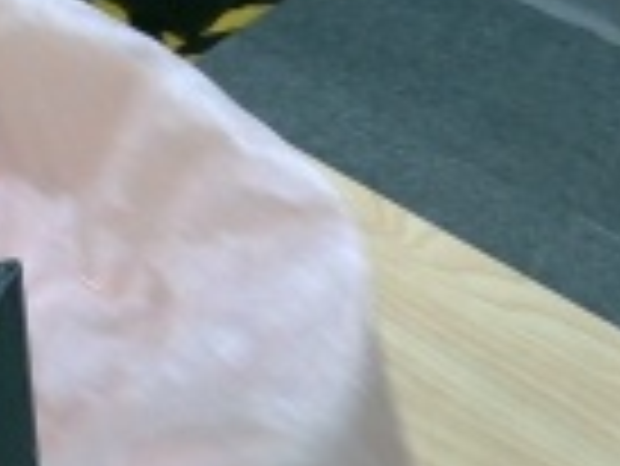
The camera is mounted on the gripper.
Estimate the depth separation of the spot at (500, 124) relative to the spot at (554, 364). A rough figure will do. 996 millimeters
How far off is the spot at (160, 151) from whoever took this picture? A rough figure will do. 177 millimeters
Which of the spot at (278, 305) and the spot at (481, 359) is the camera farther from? The spot at (481, 359)
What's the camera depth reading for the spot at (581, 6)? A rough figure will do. 1665 millimeters
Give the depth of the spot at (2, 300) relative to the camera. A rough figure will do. 89 millimeters
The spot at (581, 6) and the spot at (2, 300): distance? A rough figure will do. 1695 millimeters
